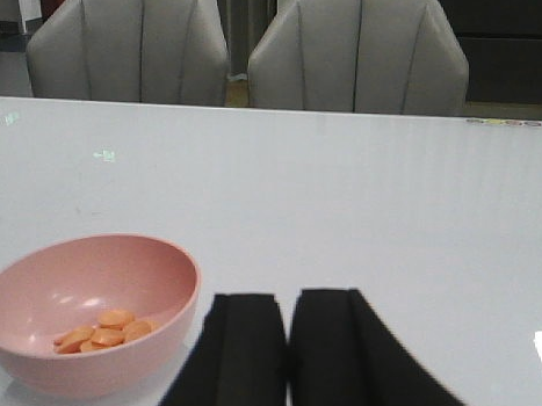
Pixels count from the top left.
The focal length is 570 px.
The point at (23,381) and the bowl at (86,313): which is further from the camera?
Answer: the bowl at (86,313)
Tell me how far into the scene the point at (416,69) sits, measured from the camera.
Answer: approximately 1.239 m
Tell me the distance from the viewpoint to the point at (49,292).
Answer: approximately 0.408 m
